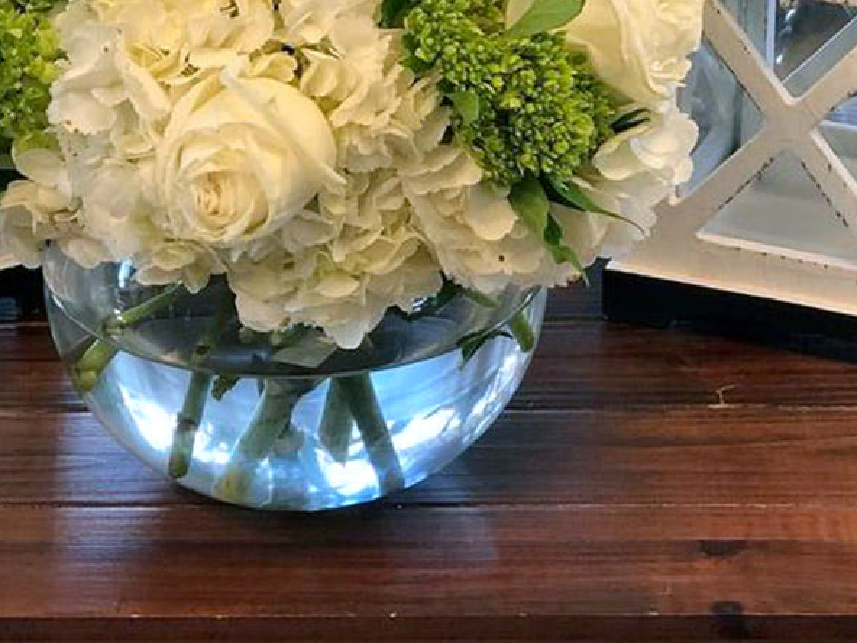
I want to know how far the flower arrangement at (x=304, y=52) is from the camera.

Estimated at 51.2 in.

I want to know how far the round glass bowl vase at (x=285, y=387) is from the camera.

Estimated at 55.6 in.

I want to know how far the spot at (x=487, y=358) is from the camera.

Estimated at 56.3 in.

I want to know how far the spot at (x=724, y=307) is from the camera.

Estimated at 61.3 in.

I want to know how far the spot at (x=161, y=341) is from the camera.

Estimated at 55.3 in.

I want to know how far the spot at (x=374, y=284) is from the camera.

Estimated at 52.2 in.

